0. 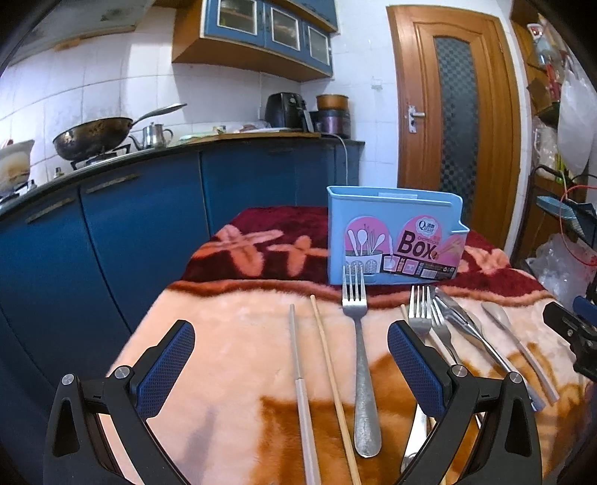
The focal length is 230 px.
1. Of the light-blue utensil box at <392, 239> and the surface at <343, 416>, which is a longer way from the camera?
the light-blue utensil box at <392, 239>
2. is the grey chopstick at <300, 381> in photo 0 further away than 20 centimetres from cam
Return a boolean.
false
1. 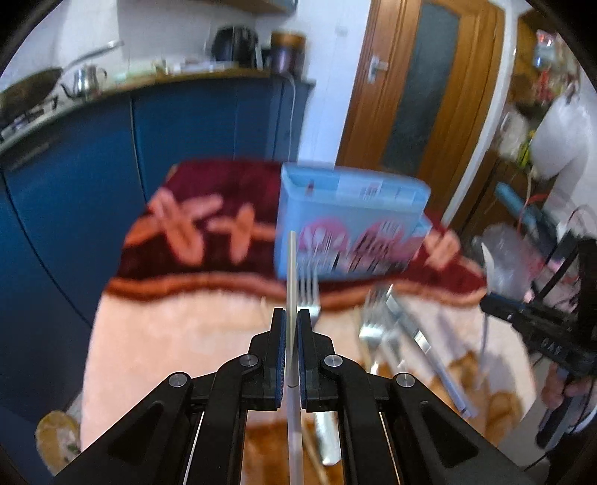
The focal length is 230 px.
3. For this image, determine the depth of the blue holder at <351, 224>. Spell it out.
twenty-two centimetres
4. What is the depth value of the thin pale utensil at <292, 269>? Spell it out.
fourteen centimetres
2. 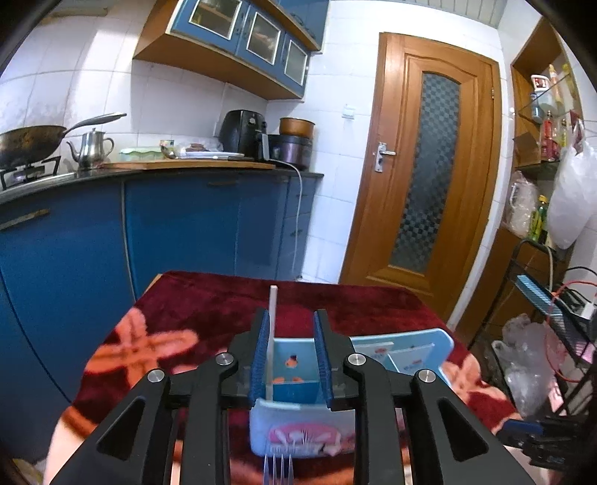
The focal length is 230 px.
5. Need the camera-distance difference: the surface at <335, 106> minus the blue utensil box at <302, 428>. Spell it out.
one hundred sixteen centimetres
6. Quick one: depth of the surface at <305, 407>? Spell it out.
eleven centimetres
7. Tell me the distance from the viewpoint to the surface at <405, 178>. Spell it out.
one hundred seventeen centimetres
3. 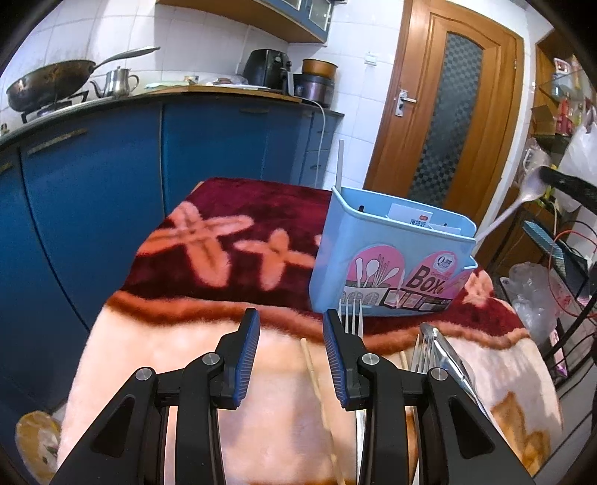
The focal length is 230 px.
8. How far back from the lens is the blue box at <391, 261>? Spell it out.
eighteen centimetres
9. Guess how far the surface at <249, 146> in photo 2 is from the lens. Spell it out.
one hundred four centimetres
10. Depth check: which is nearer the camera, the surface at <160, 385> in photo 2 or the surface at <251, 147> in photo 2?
the surface at <160, 385> in photo 2
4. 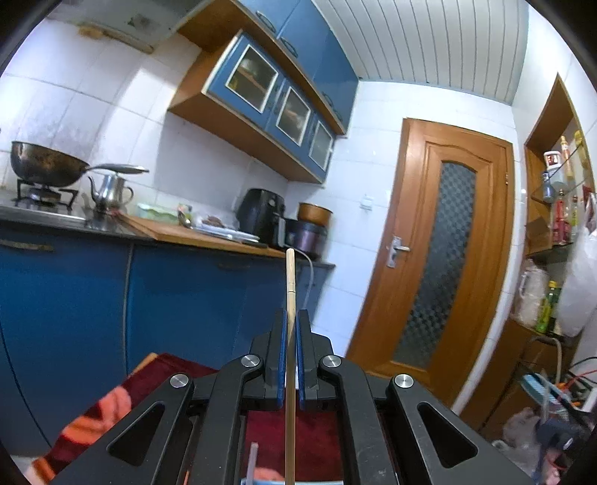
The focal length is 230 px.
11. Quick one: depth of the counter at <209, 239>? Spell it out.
sixty-four centimetres
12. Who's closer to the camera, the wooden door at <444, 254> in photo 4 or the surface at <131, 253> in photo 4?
the surface at <131, 253> in photo 4
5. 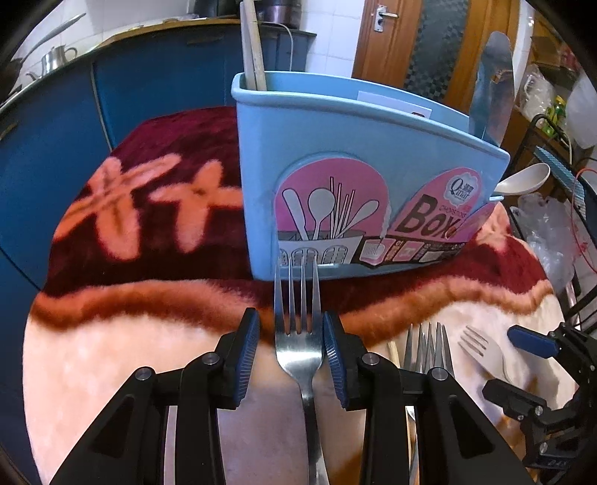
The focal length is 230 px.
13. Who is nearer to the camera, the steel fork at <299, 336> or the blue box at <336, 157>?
the blue box
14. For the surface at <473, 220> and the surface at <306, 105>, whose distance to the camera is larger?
the surface at <473, 220>
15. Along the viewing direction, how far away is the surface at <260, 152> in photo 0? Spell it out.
eighty-one centimetres
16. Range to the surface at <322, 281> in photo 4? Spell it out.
one hundred fifty centimetres
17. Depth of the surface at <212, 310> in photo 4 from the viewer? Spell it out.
seventy-three centimetres
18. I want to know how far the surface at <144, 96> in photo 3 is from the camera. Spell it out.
thirty-four centimetres
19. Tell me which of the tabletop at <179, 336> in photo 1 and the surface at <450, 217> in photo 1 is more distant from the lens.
the surface at <450, 217> in photo 1
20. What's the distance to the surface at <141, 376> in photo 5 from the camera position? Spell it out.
six centimetres
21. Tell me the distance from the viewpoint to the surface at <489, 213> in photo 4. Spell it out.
one hundred one centimetres
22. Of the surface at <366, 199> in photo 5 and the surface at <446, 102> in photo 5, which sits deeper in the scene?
the surface at <446, 102> in photo 5
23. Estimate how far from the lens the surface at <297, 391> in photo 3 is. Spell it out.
fifteen centimetres
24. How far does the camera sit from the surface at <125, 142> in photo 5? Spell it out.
twenty-four centimetres
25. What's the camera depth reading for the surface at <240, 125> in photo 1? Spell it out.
eighty-six centimetres
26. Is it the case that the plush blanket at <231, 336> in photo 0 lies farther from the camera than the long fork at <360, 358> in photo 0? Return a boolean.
true
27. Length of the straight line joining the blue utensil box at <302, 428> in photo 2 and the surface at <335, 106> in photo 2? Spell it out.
one hundred sixty-two centimetres
